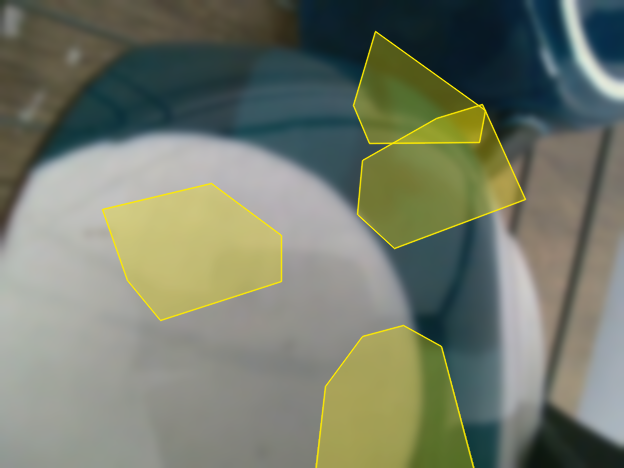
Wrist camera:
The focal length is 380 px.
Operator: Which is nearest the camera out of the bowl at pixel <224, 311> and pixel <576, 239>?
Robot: the bowl at pixel <224, 311>
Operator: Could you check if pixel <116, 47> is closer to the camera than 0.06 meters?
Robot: no
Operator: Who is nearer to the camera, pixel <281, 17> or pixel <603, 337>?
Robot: pixel <281, 17>
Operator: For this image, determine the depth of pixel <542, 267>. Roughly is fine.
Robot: 0.31 meters
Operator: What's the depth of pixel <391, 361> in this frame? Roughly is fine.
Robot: 0.06 meters
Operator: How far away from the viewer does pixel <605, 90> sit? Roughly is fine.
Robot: 0.09 meters
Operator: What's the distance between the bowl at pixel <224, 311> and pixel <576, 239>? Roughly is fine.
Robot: 0.37 meters
